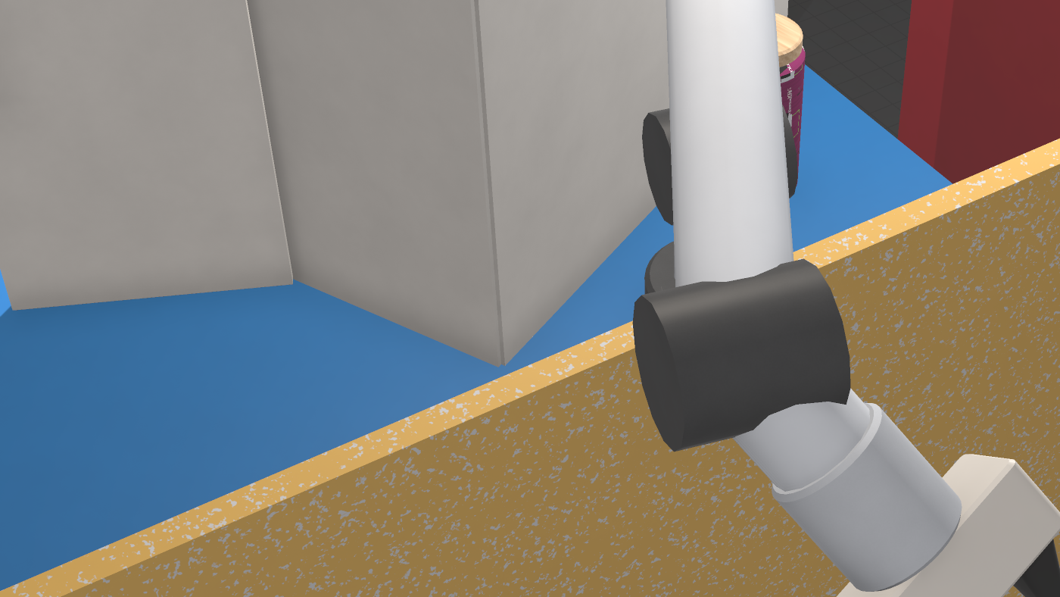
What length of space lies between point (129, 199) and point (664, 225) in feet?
1.428

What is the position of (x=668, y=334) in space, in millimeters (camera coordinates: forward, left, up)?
(974, -70, -18)

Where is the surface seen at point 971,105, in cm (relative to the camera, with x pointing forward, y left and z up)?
(212.6, -48.8, 21.3)

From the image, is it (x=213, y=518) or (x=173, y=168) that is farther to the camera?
(x=173, y=168)

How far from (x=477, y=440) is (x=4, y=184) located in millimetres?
571

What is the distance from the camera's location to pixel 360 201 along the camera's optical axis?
145.3 cm

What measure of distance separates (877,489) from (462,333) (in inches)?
21.07

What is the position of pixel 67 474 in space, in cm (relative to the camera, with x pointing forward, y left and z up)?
(141.1, 34.0, -12.9)

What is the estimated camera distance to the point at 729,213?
1.029m

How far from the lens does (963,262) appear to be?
120.2 centimetres

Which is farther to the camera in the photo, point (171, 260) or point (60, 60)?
point (171, 260)

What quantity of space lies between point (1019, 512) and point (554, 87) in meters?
0.506

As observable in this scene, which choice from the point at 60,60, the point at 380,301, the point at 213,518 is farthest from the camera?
the point at 380,301

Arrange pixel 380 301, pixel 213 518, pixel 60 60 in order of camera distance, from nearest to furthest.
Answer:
pixel 213 518
pixel 60 60
pixel 380 301

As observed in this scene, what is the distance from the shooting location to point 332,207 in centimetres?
147.8

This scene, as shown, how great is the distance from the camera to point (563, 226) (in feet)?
4.856

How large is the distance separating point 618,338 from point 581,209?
0.413 metres

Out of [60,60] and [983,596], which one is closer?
[983,596]

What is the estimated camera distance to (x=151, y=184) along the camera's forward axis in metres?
1.477

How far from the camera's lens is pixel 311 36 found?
1371 mm

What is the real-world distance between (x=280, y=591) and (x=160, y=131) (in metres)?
0.507

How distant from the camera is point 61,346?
151.6 centimetres

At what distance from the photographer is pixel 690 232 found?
3.401 feet
